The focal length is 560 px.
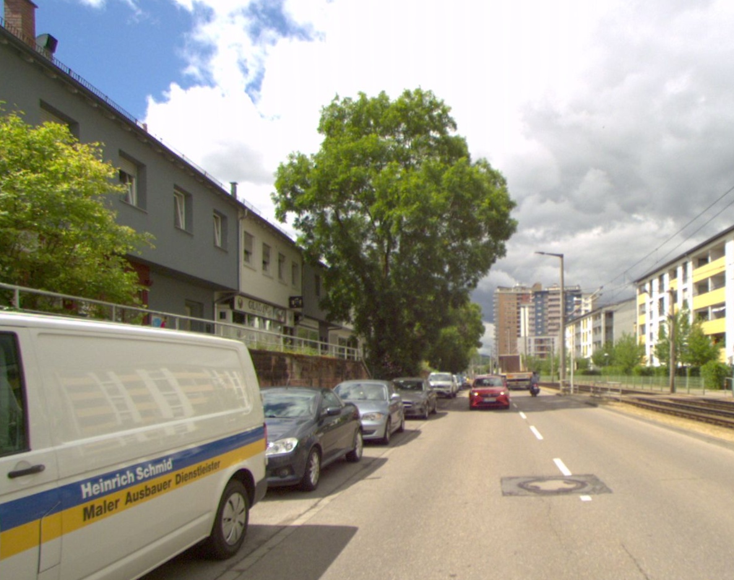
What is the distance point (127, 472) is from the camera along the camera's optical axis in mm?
3767

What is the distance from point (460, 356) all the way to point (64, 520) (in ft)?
181

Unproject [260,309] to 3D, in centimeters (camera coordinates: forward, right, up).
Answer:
(2532, -413, -92)

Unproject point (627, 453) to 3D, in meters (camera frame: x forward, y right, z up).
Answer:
(10.17, 5.21, -3.21)

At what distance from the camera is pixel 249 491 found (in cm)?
542

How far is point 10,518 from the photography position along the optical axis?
2.94m

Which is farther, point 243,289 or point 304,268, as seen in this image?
point 304,268

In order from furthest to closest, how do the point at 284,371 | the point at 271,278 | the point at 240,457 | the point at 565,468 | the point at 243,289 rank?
the point at 271,278, the point at 243,289, the point at 284,371, the point at 565,468, the point at 240,457

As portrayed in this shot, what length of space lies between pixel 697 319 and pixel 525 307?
22.3 meters

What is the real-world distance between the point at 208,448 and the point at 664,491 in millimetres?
5800

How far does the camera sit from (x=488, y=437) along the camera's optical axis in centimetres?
1379

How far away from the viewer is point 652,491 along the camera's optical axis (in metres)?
6.79

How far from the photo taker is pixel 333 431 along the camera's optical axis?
340 inches

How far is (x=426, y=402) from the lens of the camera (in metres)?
19.0

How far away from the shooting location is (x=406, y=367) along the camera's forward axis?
2762 cm

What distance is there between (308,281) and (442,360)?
30.9 m

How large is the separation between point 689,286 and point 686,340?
856 cm

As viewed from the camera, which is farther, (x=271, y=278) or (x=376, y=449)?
(x=271, y=278)

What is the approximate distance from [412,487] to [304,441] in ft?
5.85

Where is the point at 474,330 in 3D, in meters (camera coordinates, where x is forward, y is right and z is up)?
(57.10, 11.25, -4.06)

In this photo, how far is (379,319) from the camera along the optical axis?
28.2 m

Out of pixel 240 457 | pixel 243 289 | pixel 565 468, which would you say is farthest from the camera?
pixel 243 289

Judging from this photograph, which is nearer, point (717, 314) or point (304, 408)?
point (304, 408)
